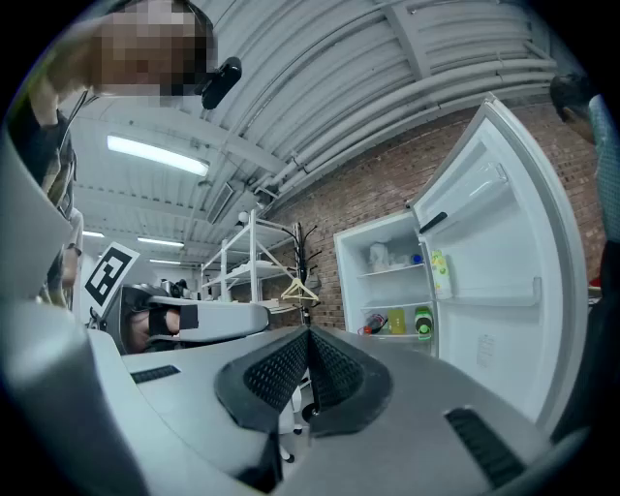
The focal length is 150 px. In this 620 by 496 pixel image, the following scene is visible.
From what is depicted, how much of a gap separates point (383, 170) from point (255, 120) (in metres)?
1.478

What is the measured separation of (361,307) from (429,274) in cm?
49.6

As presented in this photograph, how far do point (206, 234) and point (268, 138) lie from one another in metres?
3.430

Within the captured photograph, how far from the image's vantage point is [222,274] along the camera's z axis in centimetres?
195.1

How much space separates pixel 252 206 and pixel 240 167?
2.165 ft

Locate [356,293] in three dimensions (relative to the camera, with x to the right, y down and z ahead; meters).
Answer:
(0.284, 0.262, 0.852)

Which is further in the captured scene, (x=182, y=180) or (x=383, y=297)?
(x=182, y=180)

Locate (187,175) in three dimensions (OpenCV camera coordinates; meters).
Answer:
(-1.976, -1.207, 1.816)

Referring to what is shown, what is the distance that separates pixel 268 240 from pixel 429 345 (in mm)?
1900

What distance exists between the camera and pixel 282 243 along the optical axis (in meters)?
2.079

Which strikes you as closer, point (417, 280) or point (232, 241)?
point (417, 280)

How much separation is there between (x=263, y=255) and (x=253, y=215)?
1112mm

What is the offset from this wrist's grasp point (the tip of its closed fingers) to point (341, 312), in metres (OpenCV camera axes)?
(0.329, 0.574, 1.286)

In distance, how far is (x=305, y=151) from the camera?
1350 mm

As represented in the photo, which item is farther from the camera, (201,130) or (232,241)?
(232,241)

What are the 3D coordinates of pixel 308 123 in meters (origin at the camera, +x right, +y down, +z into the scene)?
(-0.010, -1.444, 1.363)

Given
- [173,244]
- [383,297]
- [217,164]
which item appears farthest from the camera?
[173,244]

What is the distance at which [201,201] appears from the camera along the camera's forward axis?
8.023 ft

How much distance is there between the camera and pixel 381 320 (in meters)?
0.816

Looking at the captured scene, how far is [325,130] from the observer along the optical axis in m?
1.422

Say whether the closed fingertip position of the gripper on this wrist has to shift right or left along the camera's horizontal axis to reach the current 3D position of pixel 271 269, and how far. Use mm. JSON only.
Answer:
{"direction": "left", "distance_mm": 427}

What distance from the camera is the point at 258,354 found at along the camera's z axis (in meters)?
0.062

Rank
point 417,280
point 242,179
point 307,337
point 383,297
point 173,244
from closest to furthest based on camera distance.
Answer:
point 307,337, point 417,280, point 383,297, point 242,179, point 173,244

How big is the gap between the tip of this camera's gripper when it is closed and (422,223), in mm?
608

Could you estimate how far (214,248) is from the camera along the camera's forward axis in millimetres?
4148

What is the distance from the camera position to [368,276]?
1062 mm

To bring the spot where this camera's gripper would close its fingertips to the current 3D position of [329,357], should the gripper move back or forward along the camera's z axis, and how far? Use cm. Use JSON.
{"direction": "back", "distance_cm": 3.0}
